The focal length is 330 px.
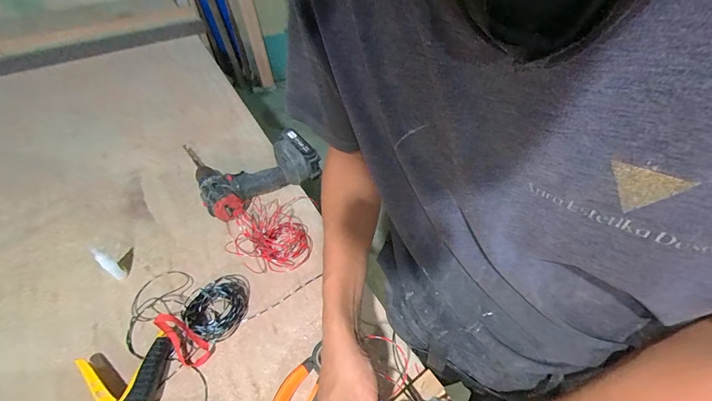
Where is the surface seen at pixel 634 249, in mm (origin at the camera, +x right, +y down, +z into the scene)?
(164, 29, 195)

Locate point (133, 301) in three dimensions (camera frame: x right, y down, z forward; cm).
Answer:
(-37.0, 16.7, 54.6)

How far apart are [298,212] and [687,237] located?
0.570 metres

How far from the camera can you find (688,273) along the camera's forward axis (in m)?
0.191

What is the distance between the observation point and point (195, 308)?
51.4cm

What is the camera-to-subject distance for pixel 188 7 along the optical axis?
5.941 feet

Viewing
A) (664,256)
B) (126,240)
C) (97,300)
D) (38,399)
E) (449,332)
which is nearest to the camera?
(664,256)

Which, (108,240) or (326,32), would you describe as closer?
(326,32)

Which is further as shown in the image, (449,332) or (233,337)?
(233,337)

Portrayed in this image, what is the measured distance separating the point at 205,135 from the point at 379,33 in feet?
2.293

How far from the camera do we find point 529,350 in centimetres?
32.2

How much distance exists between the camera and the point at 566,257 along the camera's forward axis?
23.0 cm

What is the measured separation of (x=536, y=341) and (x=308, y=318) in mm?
335

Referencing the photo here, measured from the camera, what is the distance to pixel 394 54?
0.701 ft

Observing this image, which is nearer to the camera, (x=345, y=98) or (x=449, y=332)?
(x=345, y=98)

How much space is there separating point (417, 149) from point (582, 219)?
11.6 cm

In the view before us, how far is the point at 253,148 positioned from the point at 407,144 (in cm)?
60.7

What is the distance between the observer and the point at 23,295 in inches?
21.95

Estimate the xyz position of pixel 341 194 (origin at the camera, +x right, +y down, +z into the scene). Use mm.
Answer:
(-18, -8, 412)

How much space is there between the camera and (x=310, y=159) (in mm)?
666

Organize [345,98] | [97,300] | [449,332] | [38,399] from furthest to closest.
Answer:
[97,300] > [38,399] > [449,332] > [345,98]

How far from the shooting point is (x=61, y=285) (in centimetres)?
57.0

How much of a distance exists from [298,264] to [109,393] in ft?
1.005
